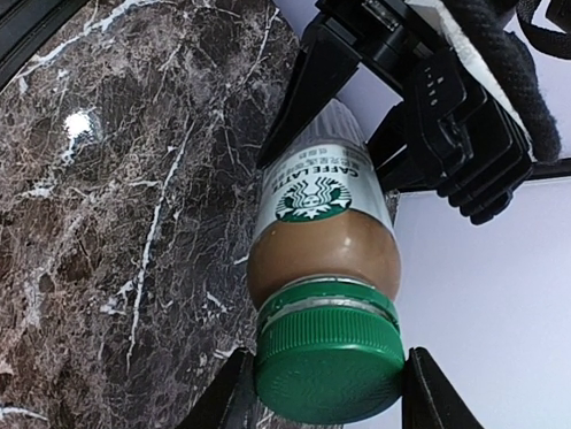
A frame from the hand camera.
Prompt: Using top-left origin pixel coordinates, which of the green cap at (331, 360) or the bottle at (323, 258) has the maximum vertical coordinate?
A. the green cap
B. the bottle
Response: A

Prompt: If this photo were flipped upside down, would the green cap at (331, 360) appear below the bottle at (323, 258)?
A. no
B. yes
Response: A

